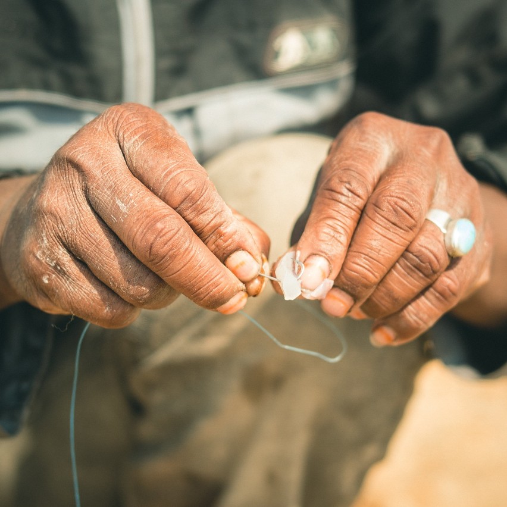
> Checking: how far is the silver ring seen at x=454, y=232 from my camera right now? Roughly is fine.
Depth: 27 centimeters.
